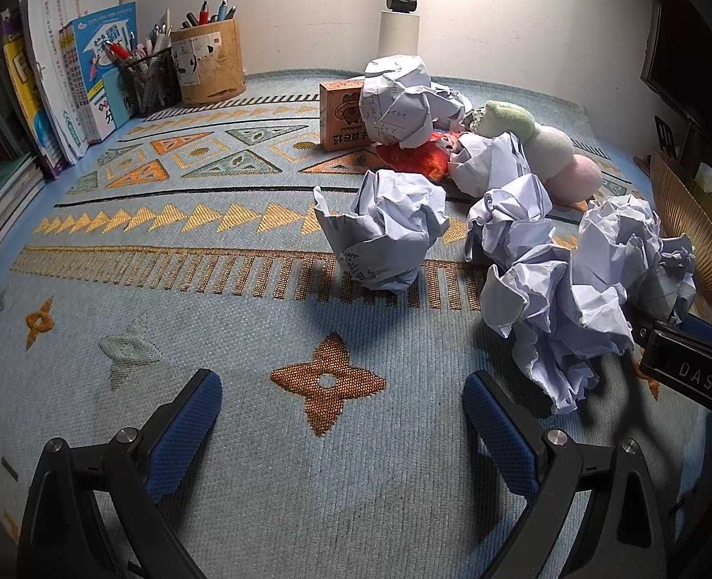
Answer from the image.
farther from camera (the surface at (294, 196) vs the surface at (313, 344))	The surface at (294, 196)
front-most of the surface at (573, 232), the surface at (297, 414)	The surface at (297, 414)
the surface at (212, 119) distance to camera	28.0 cm
estimated depth of the surface at (402, 446)	10.3 cm
